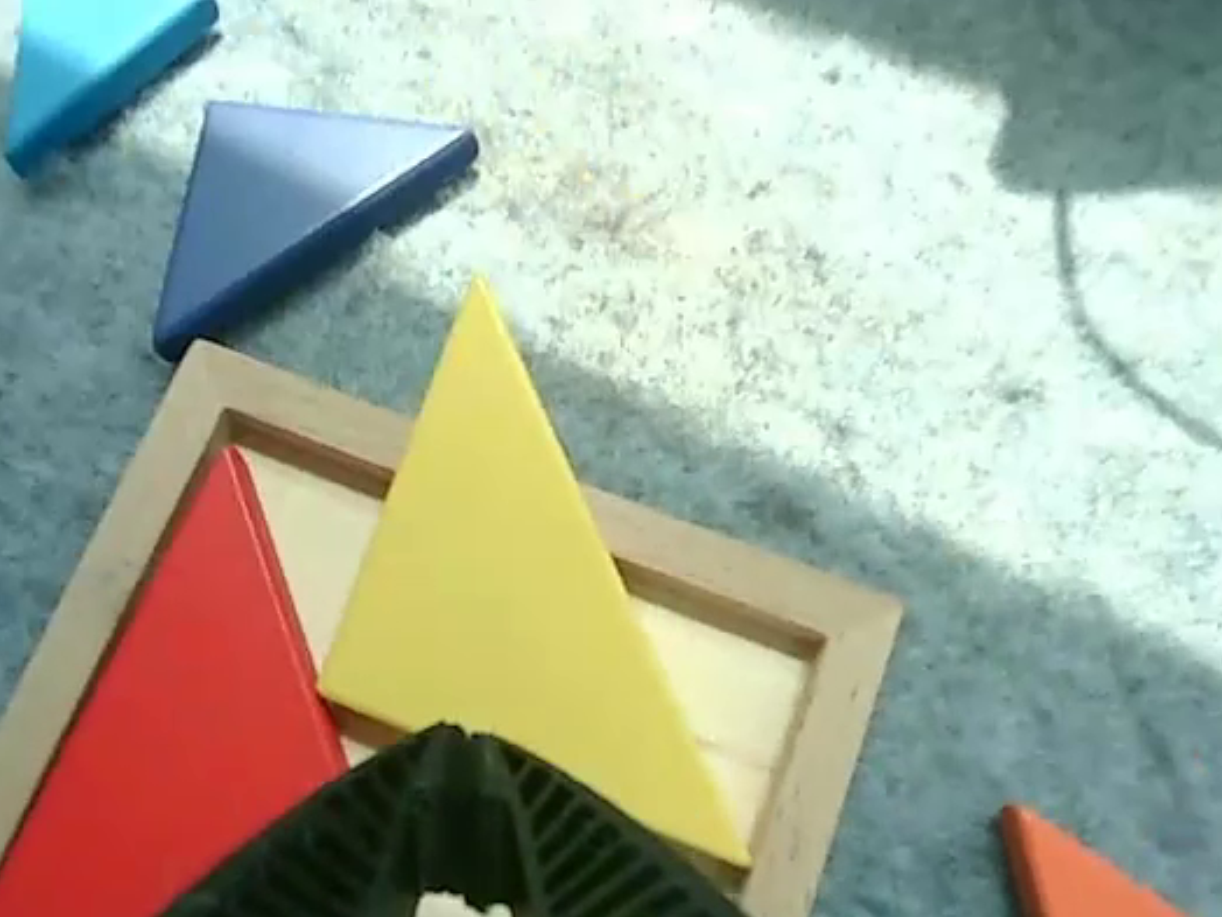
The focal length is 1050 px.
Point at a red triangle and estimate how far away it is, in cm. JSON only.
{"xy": [148, 794], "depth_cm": 15.6}
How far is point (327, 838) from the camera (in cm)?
10.2
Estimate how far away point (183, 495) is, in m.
0.170
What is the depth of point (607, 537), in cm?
16.6
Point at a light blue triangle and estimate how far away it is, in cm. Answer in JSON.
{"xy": [92, 54], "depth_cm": 18.7}
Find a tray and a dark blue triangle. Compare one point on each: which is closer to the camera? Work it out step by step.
Tray: at (824, 745), depth ≈ 15.7 cm
Dark blue triangle: at (288, 208), depth ≈ 17.9 cm
Comparison: 15.7 < 17.9
Closer: tray
